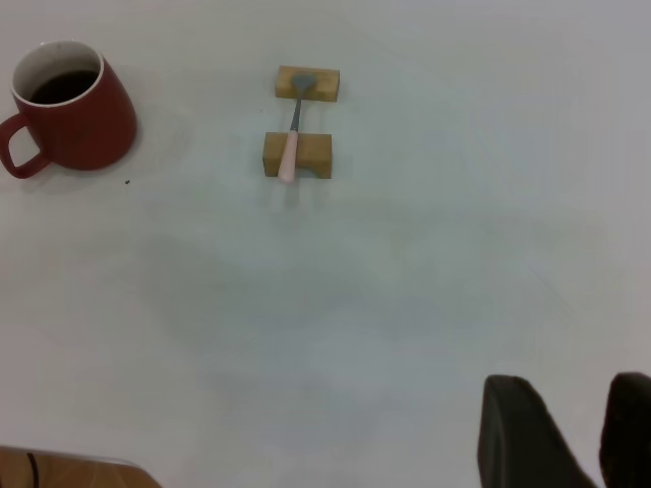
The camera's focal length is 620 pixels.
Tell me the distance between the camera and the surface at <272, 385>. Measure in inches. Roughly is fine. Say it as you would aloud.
nineteen inches
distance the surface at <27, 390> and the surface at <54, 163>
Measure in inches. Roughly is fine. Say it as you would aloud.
eight inches
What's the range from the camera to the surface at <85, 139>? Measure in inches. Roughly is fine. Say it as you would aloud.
twenty-one inches
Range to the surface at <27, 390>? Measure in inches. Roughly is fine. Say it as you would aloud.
nineteen inches
